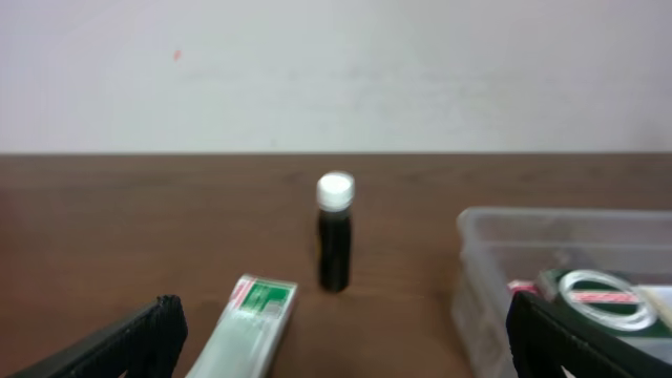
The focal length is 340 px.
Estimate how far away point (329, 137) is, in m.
0.614
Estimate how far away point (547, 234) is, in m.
0.297
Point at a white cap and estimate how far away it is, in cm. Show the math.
Pixel: (337, 182)
Edges: (336, 171), (336, 211)
Size in the image = 211 - 171 = 40 px
Actual size ≈ 3.7 cm
Distance = focal length * actual size / size in the image = 340 * 3.7 / 40 = 31.4 cm
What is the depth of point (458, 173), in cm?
58.4
